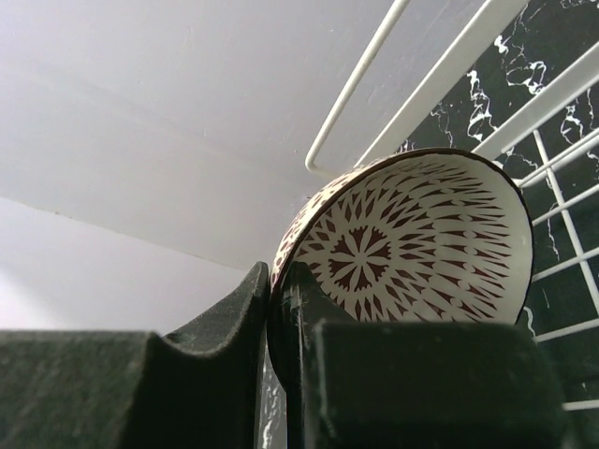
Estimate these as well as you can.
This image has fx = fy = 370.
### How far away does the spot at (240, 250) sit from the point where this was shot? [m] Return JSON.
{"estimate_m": 0.855}

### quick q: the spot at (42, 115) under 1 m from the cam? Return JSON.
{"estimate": true}

